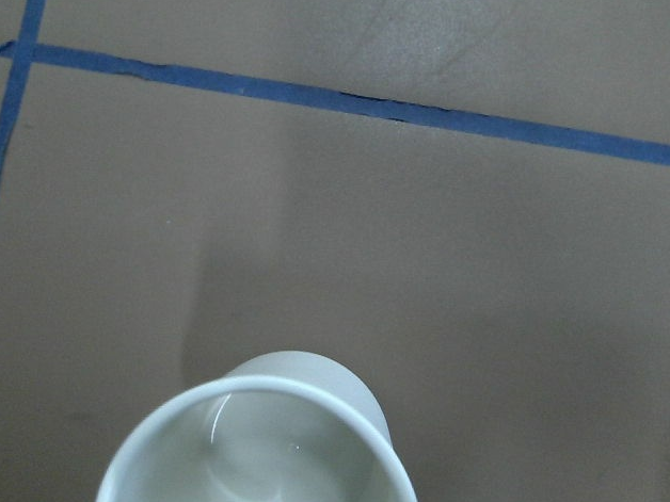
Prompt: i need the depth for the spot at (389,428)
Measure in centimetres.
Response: 22.8 cm.

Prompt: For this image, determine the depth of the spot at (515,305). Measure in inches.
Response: 9.0 in, roughly.

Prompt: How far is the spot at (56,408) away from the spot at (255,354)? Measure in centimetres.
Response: I get 9.9 cm.

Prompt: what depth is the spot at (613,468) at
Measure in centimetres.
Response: Somewhere near 22.3 cm.

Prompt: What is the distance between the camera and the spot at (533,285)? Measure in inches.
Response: About 9.0 in.

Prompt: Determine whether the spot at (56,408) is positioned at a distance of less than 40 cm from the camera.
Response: Yep

